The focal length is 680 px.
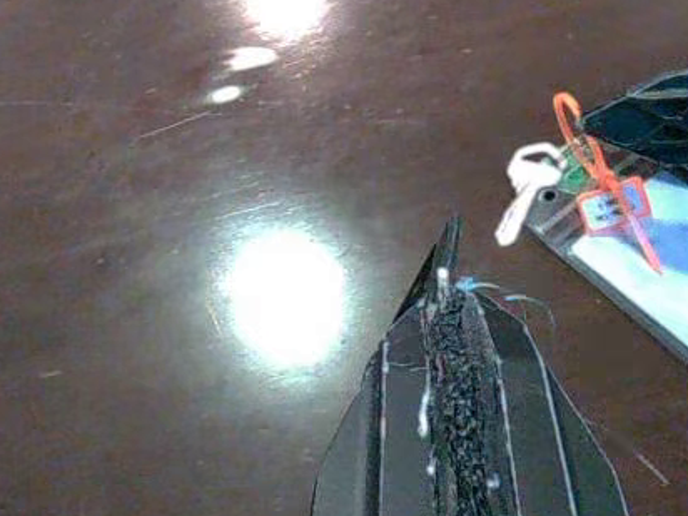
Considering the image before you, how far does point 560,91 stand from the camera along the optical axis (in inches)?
11.81

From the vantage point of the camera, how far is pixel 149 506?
224 millimetres

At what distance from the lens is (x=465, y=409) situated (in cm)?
8.3

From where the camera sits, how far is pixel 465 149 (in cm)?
28.8

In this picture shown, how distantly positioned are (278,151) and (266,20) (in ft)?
0.297

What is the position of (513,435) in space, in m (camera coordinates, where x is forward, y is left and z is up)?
(0.078, -0.020, -0.020)

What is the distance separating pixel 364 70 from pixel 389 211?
8.3 cm

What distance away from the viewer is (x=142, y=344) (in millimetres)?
256

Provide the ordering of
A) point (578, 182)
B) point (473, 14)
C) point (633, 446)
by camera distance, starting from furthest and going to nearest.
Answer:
1. point (473, 14)
2. point (578, 182)
3. point (633, 446)

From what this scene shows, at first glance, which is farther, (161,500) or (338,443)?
(161,500)

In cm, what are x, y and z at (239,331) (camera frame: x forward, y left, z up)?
(25.4, 3.8, -2.7)

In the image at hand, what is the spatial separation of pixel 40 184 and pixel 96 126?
1.49 inches

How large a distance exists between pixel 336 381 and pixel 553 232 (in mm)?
102

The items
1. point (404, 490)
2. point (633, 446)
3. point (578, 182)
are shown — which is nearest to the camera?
point (404, 490)

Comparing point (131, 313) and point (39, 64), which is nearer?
point (131, 313)

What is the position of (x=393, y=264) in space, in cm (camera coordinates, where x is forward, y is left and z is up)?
(26.2, -1.9, -0.2)

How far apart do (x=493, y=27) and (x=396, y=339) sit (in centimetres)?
26.8

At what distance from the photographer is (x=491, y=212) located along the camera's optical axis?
0.884ft

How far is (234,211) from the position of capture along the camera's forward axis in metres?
0.286

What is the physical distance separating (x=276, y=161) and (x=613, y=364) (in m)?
0.160

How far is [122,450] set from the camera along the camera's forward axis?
0.773 ft

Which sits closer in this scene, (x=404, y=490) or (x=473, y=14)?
(x=404, y=490)

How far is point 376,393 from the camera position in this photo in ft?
0.285
